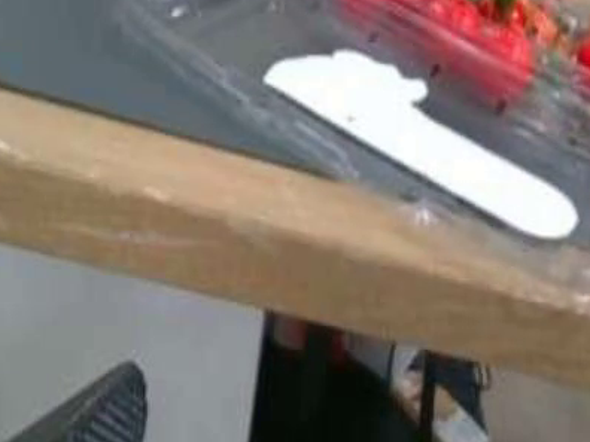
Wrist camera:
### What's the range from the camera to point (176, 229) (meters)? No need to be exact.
0.21 m

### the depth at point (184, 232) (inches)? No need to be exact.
8 in

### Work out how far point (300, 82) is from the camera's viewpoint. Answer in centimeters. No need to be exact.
28 cm

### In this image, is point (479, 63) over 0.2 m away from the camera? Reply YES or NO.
YES

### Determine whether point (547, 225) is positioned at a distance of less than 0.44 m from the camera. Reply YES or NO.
YES

